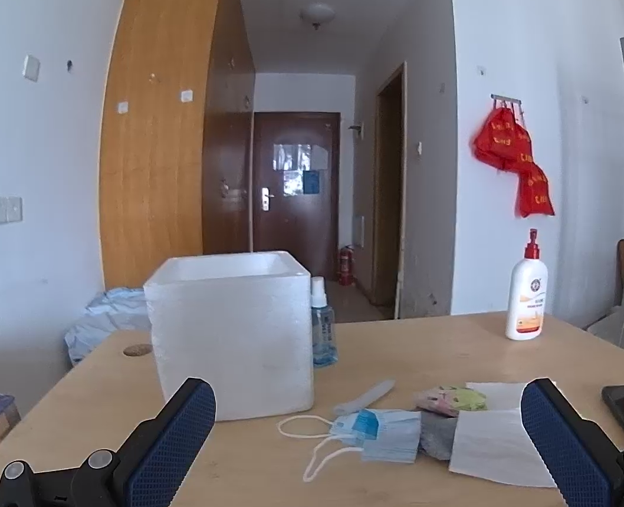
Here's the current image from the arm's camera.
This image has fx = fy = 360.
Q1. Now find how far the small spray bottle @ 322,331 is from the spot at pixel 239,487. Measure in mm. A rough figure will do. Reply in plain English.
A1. A string stretched from the spot at pixel 239,487 to the small spray bottle @ 322,331 would measure 273 millimeters.

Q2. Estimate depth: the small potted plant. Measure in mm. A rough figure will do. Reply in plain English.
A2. I don't see the small potted plant anywhere in the frame.

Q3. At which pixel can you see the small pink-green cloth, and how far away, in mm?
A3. 450,398, 347 millimeters

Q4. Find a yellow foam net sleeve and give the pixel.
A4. The camera can't see the yellow foam net sleeve from here.

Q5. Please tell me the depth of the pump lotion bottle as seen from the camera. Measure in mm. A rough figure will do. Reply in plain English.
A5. From the viewpoint of this photo, the pump lotion bottle is 537 millimeters away.

